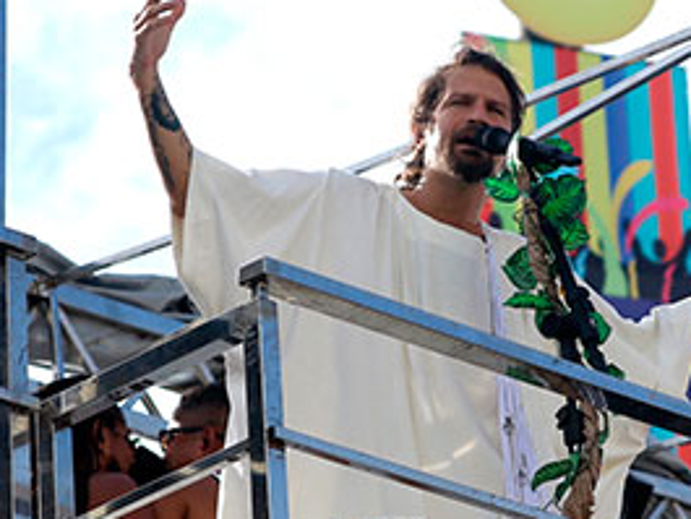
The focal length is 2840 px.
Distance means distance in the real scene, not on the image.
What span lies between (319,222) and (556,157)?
596mm

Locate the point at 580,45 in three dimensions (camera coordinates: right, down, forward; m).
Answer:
(1.45, -1.32, 17.49)

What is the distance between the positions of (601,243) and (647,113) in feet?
3.73

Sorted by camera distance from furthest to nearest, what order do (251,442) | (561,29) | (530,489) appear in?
(561,29) > (530,489) > (251,442)

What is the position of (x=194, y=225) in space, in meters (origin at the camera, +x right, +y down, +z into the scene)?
(-0.27, -0.06, 5.09)

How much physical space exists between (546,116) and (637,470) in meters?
9.93

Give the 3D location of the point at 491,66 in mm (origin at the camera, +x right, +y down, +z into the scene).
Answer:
(280, -371, 5456)

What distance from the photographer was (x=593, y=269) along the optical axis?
18340 millimetres

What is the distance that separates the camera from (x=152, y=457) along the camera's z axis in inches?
230

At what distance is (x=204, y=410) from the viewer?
5734 millimetres

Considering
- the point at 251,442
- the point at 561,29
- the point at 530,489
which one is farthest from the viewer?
the point at 561,29

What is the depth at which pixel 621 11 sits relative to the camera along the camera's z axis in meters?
17.6

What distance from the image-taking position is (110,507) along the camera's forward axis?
448 centimetres

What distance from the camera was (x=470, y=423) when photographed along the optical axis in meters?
5.21

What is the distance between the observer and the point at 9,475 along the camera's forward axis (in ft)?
15.1

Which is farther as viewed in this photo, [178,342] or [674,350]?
[674,350]

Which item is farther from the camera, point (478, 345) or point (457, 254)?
point (457, 254)

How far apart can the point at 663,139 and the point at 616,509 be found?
13.7 meters

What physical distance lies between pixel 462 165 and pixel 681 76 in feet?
48.3

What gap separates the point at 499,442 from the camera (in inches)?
205

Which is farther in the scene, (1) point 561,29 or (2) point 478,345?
(1) point 561,29

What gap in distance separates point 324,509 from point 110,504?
58 centimetres

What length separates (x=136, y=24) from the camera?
4872 millimetres
